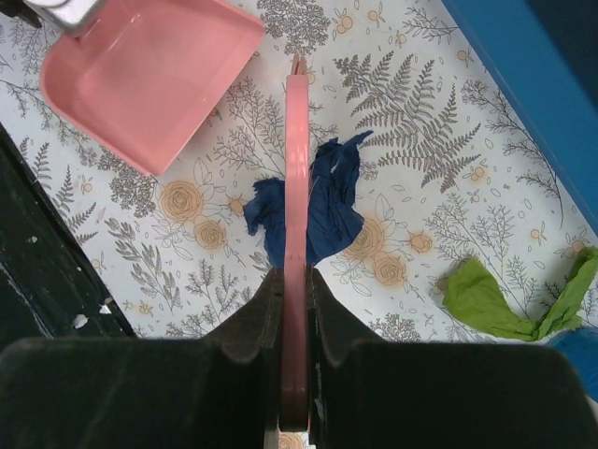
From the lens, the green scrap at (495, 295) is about 13.1 inches away.
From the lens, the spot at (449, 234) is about 13.4 inches away.
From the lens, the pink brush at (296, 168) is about 5.8 inches away.
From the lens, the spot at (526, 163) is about 13.2 inches away.
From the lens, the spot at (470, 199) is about 13.3 inches away.
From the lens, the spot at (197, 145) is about 13.4 inches away.
